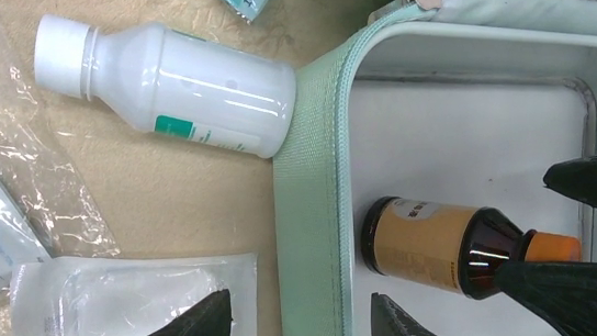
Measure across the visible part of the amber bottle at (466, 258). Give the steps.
Actual size ≈ 3.9 cm
Edge pixels: (458, 291), (480, 209)
Apparent size = √((480 - 458)² + (291 - 209)²) = 85 px
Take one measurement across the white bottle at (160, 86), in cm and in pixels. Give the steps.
Actual size ≈ 4.2 cm
Edge pixels: (146, 131), (178, 31)
Apparent size = √((178 - 146)² + (131 - 31)²) = 105 px
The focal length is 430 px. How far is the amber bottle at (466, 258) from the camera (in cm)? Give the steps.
Distance from the camera = focal length × actual size / apparent size = 430 × 3.9 / 85 = 19.7 cm
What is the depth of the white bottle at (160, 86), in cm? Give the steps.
Distance from the camera = focal length × actual size / apparent size = 430 × 4.2 / 105 = 17.2 cm
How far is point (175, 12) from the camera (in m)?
0.203
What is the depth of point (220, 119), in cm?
17.9
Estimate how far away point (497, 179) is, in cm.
28.5
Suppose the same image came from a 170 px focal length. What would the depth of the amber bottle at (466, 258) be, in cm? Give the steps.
Distance from the camera = focal length × actual size / apparent size = 170 × 3.9 / 85 = 7.8 cm
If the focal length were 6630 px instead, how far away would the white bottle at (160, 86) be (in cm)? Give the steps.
Distance from the camera = focal length × actual size / apparent size = 6630 × 4.2 / 105 = 265.2 cm
